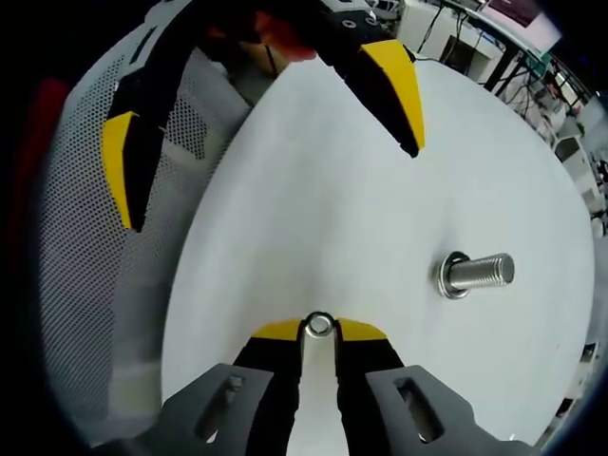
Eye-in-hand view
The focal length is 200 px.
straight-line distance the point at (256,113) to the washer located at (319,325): 0.205 m.
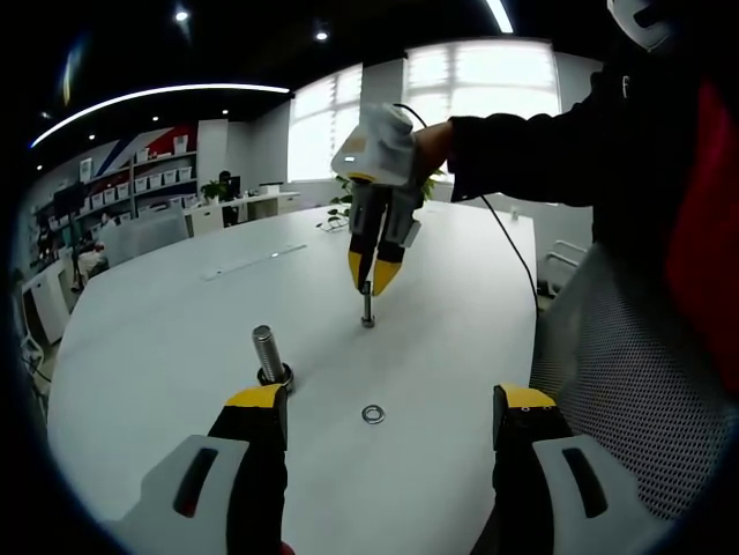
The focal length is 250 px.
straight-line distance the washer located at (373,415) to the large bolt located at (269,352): 0.103 m.
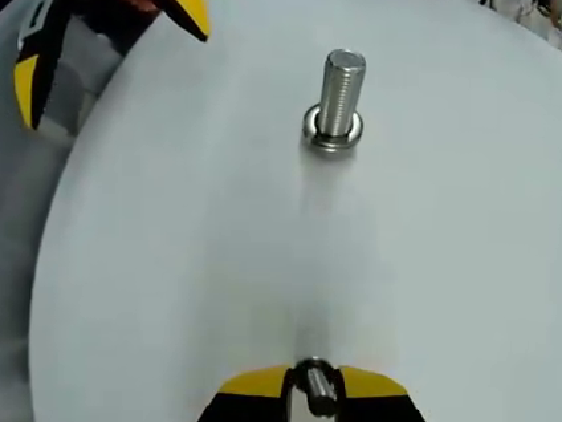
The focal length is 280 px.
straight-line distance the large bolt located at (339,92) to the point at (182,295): 0.131 m.
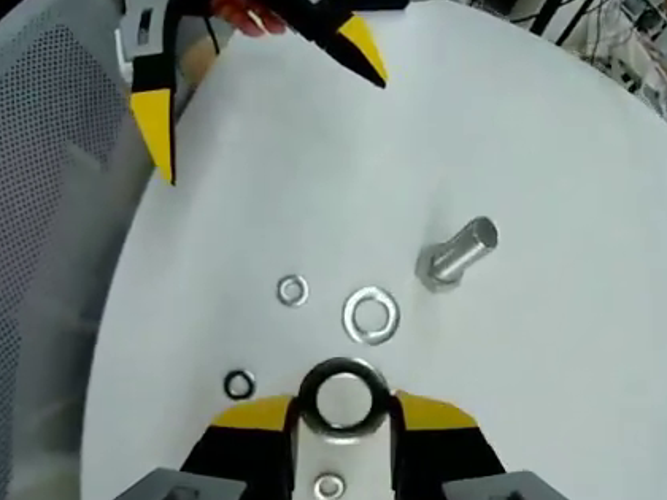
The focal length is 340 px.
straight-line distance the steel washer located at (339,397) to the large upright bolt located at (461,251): 0.109 m.
